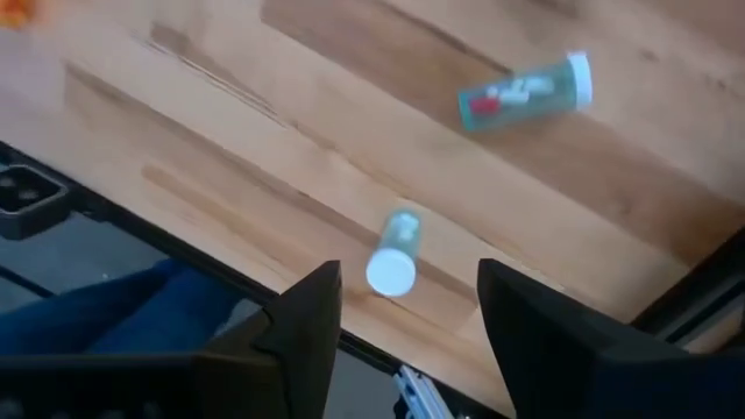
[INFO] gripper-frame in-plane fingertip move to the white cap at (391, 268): Left 4mm / down 44mm.
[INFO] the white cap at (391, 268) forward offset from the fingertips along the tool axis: 82mm.
